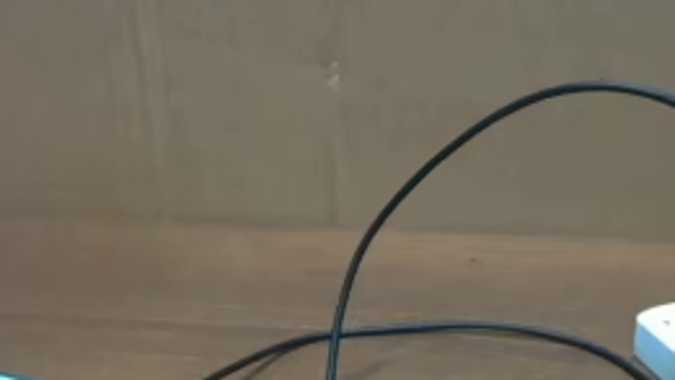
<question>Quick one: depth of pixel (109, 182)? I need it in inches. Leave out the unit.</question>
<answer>27.4</answer>
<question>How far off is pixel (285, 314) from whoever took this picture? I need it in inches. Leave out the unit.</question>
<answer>20.7</answer>
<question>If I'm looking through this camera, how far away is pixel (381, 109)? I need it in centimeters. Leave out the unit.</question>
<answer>61.6</answer>
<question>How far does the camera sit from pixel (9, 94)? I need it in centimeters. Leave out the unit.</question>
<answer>69.3</answer>
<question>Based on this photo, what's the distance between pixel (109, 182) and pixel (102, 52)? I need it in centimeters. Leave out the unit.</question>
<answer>10.3</answer>
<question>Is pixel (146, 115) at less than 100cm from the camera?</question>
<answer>yes</answer>
